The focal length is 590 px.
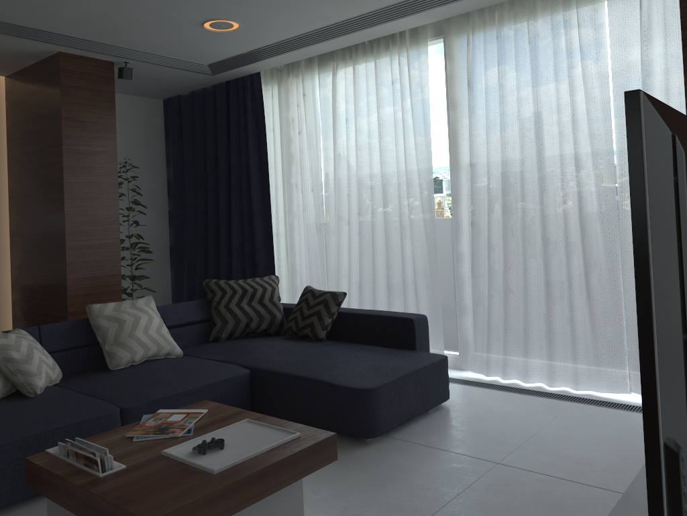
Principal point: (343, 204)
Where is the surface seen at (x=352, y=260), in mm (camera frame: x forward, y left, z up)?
(4951, -76, -461)

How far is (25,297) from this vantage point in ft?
16.5

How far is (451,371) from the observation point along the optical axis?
4.37 metres

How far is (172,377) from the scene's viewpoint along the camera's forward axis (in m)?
3.29

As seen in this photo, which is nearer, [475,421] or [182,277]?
[475,421]

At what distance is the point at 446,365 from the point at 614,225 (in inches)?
51.9

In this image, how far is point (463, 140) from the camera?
424cm

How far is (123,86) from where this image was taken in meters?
5.81

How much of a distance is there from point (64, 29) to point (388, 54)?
2.38m

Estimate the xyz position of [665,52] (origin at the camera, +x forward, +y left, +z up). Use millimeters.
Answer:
(3388, -1839, 873)

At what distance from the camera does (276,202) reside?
18.0 ft

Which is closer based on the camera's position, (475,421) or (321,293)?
(475,421)

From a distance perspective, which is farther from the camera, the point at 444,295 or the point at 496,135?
the point at 444,295

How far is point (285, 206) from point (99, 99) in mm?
1788

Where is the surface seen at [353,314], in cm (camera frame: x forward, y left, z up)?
(411, -7, -76)

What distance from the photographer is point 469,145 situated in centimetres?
412

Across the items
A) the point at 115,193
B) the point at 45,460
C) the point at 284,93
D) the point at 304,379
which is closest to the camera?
the point at 45,460

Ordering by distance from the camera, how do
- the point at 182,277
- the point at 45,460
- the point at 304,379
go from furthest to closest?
the point at 182,277 > the point at 304,379 > the point at 45,460

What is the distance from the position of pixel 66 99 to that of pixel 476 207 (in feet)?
10.6

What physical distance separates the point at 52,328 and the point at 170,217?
118 inches

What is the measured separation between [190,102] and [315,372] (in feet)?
12.5

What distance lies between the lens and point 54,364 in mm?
3270

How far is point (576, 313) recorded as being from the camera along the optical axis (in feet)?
12.2
